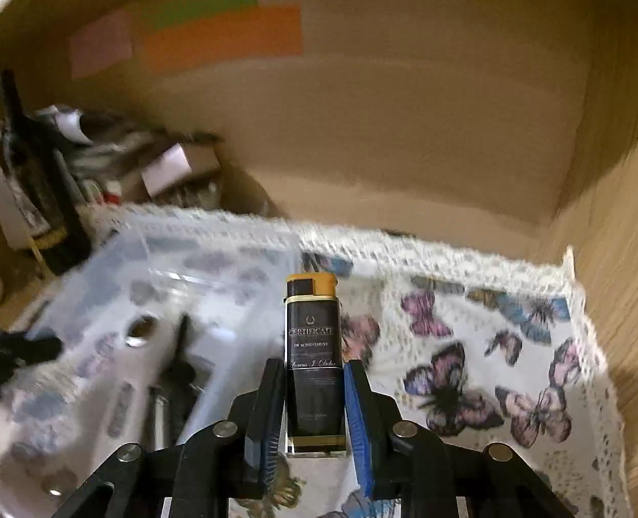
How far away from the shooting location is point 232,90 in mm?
332

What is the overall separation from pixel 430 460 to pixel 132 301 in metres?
0.303

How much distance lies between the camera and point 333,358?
0.361 ft

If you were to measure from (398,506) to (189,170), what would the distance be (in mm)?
369

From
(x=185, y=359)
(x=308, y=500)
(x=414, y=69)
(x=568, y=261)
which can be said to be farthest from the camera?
(x=414, y=69)

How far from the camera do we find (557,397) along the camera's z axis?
18.8 centimetres

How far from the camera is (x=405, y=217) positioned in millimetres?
380

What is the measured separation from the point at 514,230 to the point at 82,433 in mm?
494

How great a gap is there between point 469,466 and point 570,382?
0.235 metres

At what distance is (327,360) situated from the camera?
10.9 centimetres

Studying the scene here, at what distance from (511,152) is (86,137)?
49.4 cm

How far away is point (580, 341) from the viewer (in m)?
0.207

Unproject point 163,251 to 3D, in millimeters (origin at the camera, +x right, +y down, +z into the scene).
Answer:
(-175, -11, 328)

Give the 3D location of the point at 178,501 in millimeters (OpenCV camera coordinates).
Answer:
(-27, 46, 43)

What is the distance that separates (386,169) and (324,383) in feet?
0.979

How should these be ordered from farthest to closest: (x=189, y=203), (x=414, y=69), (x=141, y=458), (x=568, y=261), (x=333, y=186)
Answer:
1. (x=333, y=186)
2. (x=189, y=203)
3. (x=414, y=69)
4. (x=568, y=261)
5. (x=141, y=458)

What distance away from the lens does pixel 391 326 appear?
0.256 meters

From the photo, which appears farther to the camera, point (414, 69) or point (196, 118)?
point (196, 118)

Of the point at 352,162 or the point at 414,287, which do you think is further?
the point at 352,162

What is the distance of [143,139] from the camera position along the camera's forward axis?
332 mm

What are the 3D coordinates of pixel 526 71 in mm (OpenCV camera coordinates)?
(215, -203, 232)

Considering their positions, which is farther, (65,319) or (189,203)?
(189,203)

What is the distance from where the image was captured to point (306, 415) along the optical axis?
10.0 centimetres
